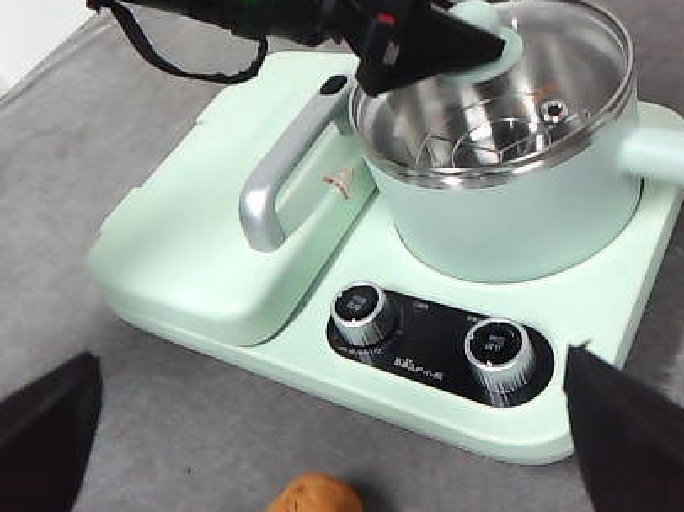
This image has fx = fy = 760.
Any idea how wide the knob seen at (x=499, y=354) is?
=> 3.3 cm
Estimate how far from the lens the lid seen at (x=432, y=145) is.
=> 45.2 cm
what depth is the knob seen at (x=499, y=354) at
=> 38.4 cm
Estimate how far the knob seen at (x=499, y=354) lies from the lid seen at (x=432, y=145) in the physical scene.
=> 13.1 cm
